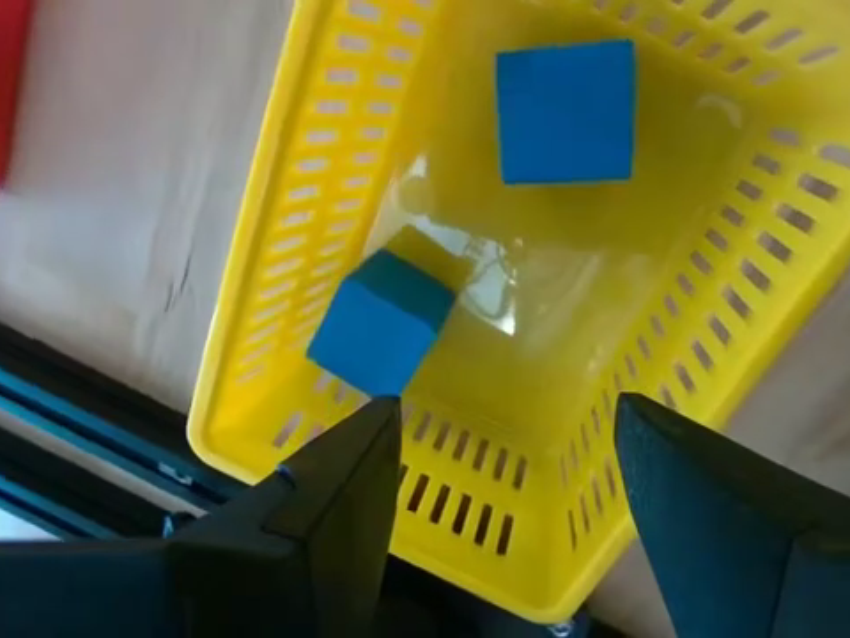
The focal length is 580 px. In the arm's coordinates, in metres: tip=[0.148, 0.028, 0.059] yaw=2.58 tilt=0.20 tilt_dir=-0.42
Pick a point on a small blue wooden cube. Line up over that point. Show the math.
Small blue wooden cube: at (567, 85)
Spot straight below the gripper: (545, 296)
Gap right in the image ≈ 0.004 m
Gap up in the image ≈ 0.061 m
Image right, in the arm's axes = (cos(yaw), sin(yaw)) = (cos(2.58), sin(2.58)) = (-0.846, 0.533)
Image up, in the arm's axes = (-sin(yaw), cos(yaw)) = (-0.533, -0.846)
Move = gap right * image right + gap up * image up = 0.004 * (-0.846, 0.533) + 0.061 * (-0.533, -0.846) = (-0.036, -0.049) m
New position = tip + move = (0.148, 0.028) + (-0.036, -0.049) = (0.112, -0.021) m
Length of the move = sqrt((-0.036)^2 + (-0.049)^2) = 0.061 m
Lined up to begin with (within 0.02 m)? 0.061 >= 0.02, so no
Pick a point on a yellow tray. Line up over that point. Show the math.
Yellow tray: at (641, 284)
Spot straight below the gripper: (545, 296)
Gap right in the image ≈ 0.028 m
Gap up in the image ≈ 0.006 m
Image right, in the arm's axes = (cos(yaw), sin(yaw)) = (cos(2.58), sin(2.58)) = (-0.846, 0.533)
Image up, in the arm's axes = (-sin(yaw), cos(yaw)) = (-0.533, -0.846)
Move = gap right * image right + gap up * image up = 0.028 * (-0.846, 0.533) + 0.006 * (-0.533, -0.846) = (-0.027, 0.010) m
New position = tip + move = (0.148, 0.028) + (-0.027, 0.010) = (0.121, 0.038) m
Length of the move = sqrt((-0.027)^2 + 0.010^2) = 0.029 m
Lined up to begin with (within 0.02 m)? 0.029 >= 0.02, so no
